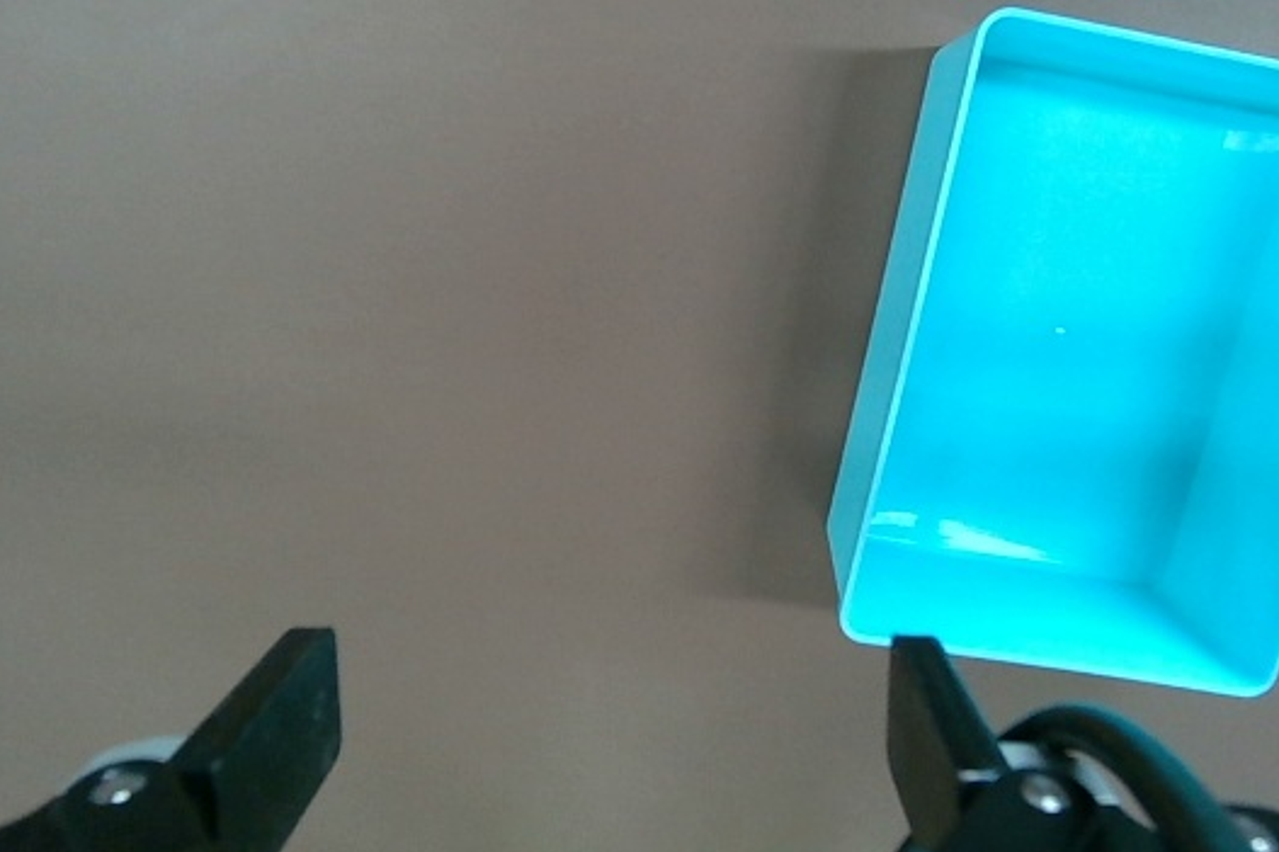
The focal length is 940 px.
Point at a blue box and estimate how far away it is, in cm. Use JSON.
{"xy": [1158, 241], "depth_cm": 54.6}
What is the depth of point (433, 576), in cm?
58.0
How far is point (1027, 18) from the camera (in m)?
0.431
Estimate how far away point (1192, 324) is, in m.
0.557
